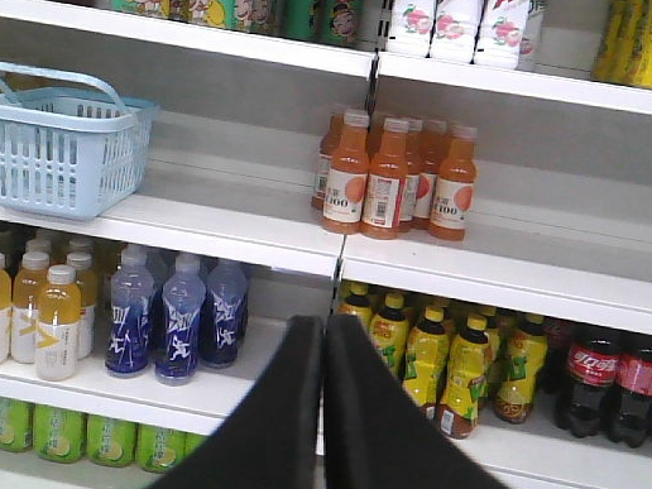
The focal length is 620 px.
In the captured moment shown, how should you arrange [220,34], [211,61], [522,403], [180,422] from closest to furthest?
[220,34] → [180,422] → [522,403] → [211,61]

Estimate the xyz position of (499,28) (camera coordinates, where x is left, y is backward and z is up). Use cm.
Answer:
(-24.6, -87.5, 30.6)

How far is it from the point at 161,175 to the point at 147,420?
0.456 metres

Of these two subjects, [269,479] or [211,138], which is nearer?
[269,479]

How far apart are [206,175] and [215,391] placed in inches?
16.82

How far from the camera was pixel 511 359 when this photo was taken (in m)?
1.086

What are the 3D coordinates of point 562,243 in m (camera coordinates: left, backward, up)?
(-0.441, -1.177, 0.003)

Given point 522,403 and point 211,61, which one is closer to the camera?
point 522,403

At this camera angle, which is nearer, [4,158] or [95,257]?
[4,158]

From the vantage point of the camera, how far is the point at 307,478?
0.228 feet

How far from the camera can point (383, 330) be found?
1.043 meters

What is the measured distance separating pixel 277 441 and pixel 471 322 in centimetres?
97.3

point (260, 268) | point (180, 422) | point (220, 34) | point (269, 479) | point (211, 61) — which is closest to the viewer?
point (269, 479)

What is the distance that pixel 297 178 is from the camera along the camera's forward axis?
1.244m

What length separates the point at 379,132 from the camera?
41.29 inches

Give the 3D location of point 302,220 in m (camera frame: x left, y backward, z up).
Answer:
(0.040, -1.071, 0.041)

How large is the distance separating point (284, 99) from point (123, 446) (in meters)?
0.735

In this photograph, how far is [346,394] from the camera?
89 millimetres

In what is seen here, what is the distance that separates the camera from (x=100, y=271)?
1145 mm

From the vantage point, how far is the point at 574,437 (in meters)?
1.103

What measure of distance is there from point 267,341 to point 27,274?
457 millimetres

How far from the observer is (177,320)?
1048mm

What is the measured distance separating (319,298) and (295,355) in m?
1.229
